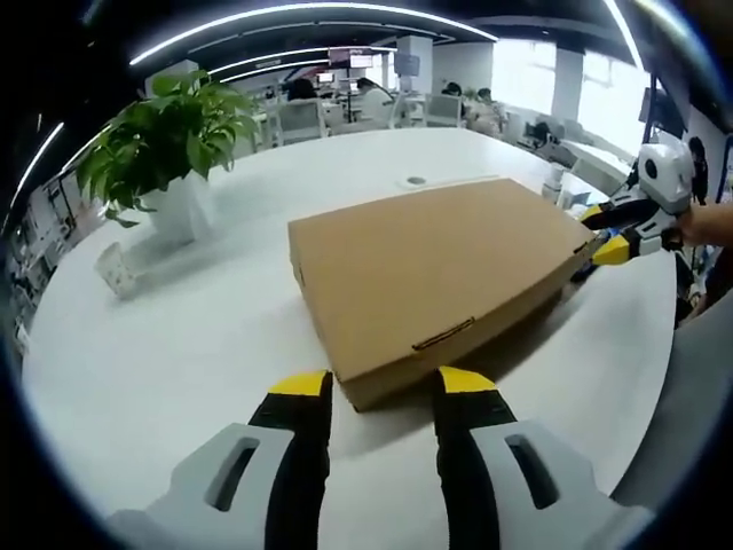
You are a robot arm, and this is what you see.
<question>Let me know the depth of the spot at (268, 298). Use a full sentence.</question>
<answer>The distance between the lens and the spot at (268, 298) is 0.260 metres.</answer>
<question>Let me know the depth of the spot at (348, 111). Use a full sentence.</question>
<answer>The distance between the lens and the spot at (348, 111) is 2.958 metres.</answer>
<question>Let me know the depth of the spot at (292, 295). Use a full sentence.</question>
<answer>The distance between the lens and the spot at (292, 295) is 0.264 metres.</answer>
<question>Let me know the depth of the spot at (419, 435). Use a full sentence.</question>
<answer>The distance between the lens and the spot at (419, 435) is 0.152 metres.</answer>
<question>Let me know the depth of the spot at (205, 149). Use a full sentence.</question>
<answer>The distance between the lens and the spot at (205, 149) is 0.242 metres.</answer>
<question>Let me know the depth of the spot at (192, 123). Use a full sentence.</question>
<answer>The distance between the lens and the spot at (192, 123) is 0.247 metres.</answer>
